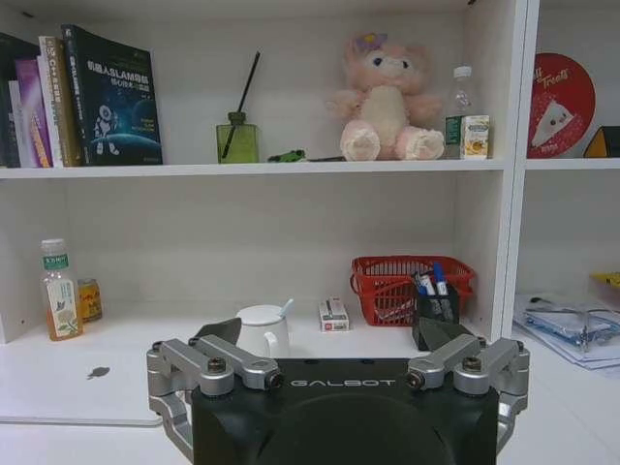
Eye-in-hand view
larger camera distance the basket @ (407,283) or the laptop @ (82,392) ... basket
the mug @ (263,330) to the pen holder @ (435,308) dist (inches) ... 12.1
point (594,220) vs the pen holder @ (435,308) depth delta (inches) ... 9.3
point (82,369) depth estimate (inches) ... 24.7
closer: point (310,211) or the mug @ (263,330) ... mug @ (263,330)
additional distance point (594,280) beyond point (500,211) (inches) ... 10.1
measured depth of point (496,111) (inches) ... 27.1
